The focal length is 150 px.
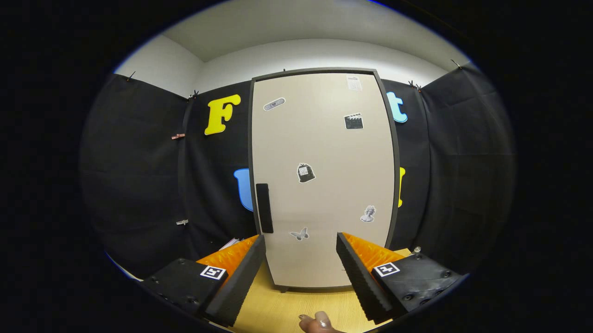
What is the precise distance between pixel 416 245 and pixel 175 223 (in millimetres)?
1821

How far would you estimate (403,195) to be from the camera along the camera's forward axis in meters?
0.849

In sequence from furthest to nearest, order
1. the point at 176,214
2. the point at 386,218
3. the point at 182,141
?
the point at 182,141 > the point at 176,214 > the point at 386,218

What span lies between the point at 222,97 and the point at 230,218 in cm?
99.5

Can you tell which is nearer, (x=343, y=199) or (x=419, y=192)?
(x=343, y=199)

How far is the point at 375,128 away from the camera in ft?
1.080

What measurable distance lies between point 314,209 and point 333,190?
7.4 centimetres

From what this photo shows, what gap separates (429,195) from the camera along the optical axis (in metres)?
0.794

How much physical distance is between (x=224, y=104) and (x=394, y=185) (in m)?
1.131

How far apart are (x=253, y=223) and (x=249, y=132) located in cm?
71.2

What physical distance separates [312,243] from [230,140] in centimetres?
84.0

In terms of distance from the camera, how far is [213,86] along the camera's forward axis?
94.0 centimetres

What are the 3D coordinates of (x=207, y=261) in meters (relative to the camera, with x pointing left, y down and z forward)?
(0.067, 0.074, 0.076)

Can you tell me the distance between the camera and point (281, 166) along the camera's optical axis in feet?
1.242

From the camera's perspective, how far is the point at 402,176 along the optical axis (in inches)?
33.22

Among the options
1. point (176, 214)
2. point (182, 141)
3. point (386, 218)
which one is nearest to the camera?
point (386, 218)

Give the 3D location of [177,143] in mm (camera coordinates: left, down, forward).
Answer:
(916, -248, 838)

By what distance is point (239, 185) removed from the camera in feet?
2.824

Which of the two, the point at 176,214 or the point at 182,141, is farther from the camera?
the point at 182,141

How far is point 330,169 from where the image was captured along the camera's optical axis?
35.7cm

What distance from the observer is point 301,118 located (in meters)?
0.364

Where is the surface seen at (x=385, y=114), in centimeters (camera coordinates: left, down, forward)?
(-22.0, -17.4, 32.1)

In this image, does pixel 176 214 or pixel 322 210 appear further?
pixel 176 214
